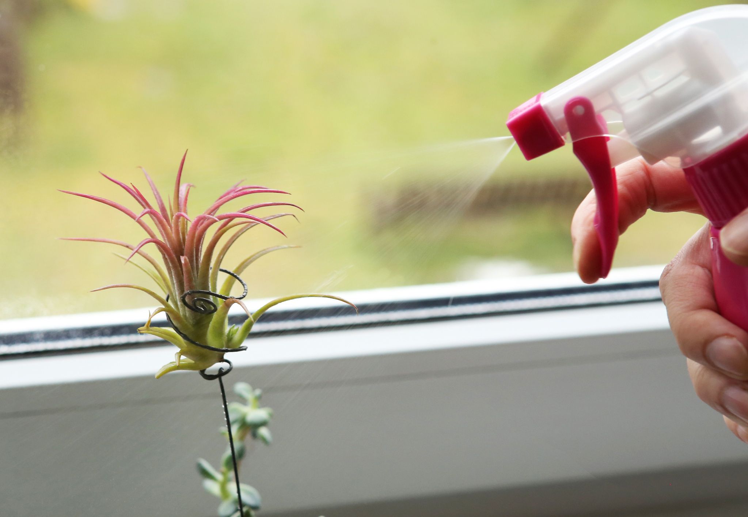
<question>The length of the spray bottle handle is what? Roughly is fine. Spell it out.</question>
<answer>seven centimetres</answer>
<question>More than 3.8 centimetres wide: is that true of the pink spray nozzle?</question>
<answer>no</answer>
